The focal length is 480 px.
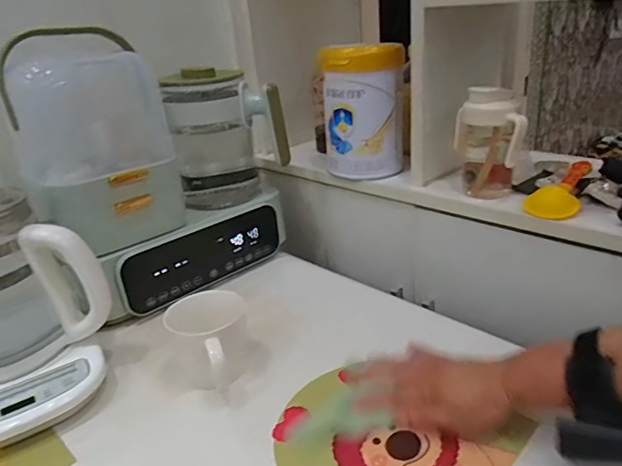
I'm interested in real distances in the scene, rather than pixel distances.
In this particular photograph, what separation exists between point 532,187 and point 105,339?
2.019 ft

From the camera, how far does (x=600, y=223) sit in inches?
22.11

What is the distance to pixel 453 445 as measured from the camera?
1.418ft

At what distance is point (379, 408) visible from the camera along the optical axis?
18.50 inches

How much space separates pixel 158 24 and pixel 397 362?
0.69 m

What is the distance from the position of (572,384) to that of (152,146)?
58.3 cm

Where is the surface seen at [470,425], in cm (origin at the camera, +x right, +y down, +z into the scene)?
(14.7, 17.7, 43.4)

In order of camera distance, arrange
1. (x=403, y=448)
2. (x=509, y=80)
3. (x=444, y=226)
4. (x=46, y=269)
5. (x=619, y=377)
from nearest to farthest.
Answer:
(x=619, y=377)
(x=403, y=448)
(x=46, y=269)
(x=444, y=226)
(x=509, y=80)

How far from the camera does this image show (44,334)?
0.56 metres

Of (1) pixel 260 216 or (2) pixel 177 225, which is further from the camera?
(1) pixel 260 216

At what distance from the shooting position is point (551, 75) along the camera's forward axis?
7.607 feet

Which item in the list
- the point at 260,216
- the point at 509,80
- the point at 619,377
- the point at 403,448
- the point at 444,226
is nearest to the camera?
the point at 619,377

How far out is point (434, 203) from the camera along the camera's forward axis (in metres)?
0.70

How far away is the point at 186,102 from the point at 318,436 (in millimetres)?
493

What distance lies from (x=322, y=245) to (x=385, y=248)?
0.506ft

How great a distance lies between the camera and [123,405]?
0.53 m

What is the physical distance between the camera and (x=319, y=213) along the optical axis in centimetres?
89.2

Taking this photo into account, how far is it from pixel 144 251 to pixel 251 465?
1.117 ft

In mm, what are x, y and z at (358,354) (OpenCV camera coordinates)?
(56, 141, 557)

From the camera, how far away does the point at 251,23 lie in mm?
900

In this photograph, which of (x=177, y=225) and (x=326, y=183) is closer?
(x=177, y=225)

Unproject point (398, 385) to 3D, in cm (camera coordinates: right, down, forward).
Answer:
(8.9, 15.4, 48.2)

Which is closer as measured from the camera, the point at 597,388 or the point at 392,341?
the point at 597,388
